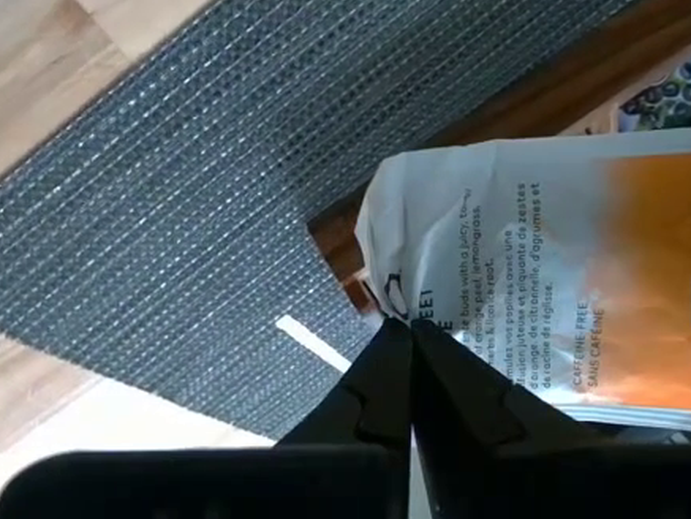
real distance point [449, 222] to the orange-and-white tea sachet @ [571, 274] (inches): 1
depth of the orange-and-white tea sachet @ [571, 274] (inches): 4
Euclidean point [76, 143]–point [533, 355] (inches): 7
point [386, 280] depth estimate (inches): 4
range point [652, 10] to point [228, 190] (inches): 10
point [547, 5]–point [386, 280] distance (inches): 8
